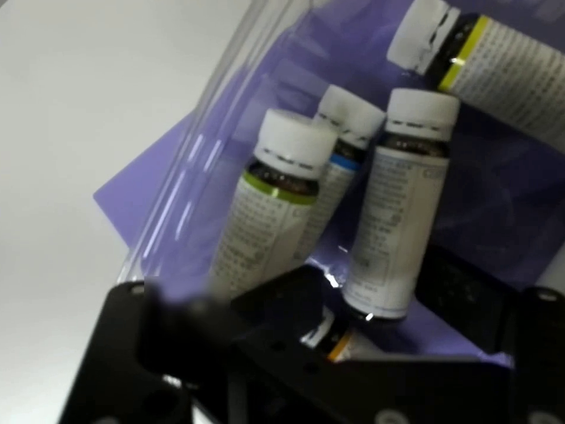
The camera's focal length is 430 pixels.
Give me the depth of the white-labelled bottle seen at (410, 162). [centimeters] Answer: 12.6 centimeters.
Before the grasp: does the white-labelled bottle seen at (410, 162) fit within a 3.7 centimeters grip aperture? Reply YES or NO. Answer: YES
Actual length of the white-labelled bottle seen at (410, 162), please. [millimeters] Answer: 72 millimeters or so.
